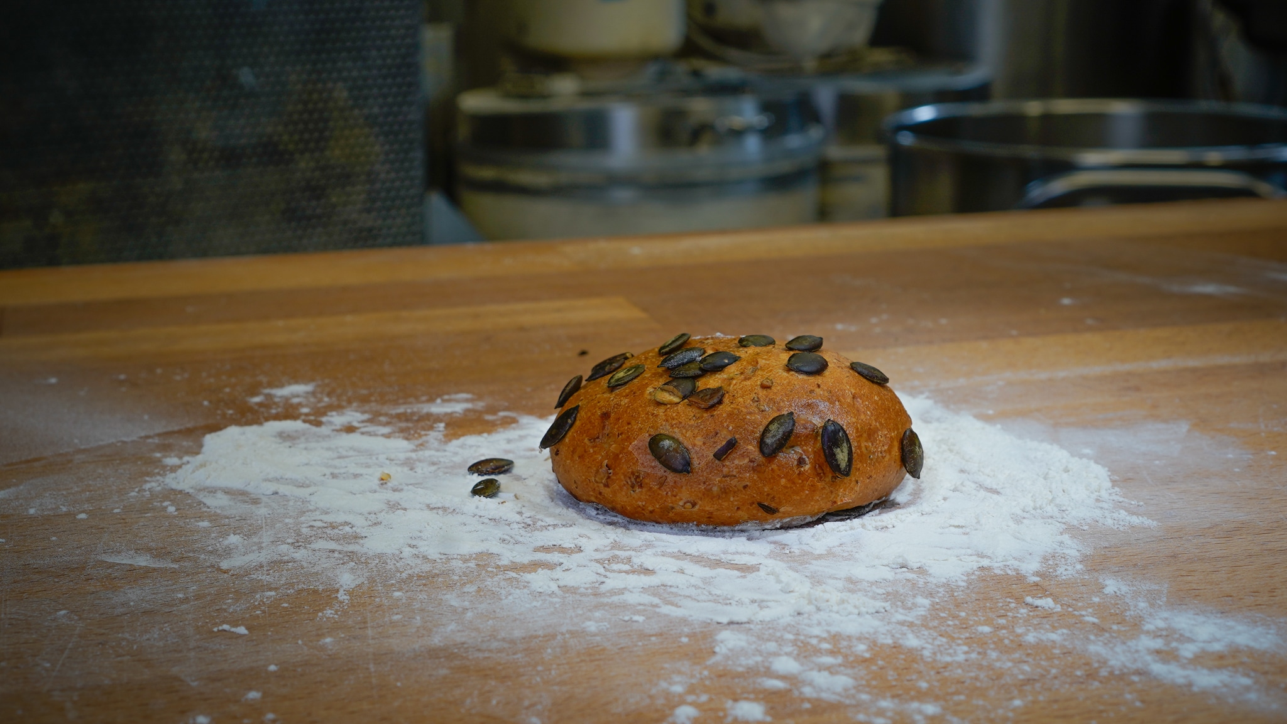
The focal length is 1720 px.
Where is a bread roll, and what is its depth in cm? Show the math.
Location: (733, 434)
Opposite edges: (542, 441), (913, 434)
Span in the image = √((913 - 542)² + (441 - 434)²) = 371 px
Physical span ≈ 10.0 cm
Distance = focal length · physical span / span in the image = 1720 · 10.0 / 371 = 46.4 cm
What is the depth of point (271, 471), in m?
0.500
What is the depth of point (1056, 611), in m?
0.416
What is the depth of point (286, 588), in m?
0.431
